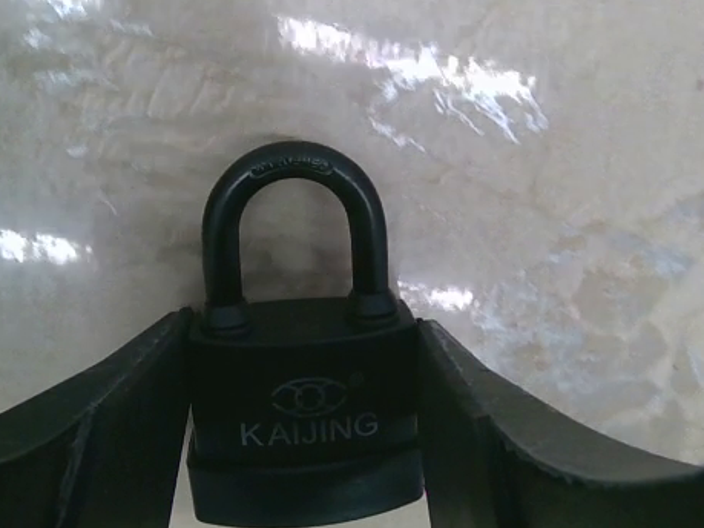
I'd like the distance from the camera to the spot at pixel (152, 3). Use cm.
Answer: 12.6 cm
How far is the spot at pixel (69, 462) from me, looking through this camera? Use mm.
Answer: 76 mm
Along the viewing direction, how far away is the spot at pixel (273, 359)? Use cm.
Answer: 12.7 cm
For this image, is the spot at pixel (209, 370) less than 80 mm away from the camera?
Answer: No
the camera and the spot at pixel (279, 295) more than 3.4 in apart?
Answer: Yes
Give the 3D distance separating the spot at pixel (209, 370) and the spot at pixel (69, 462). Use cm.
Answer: 5.2 cm
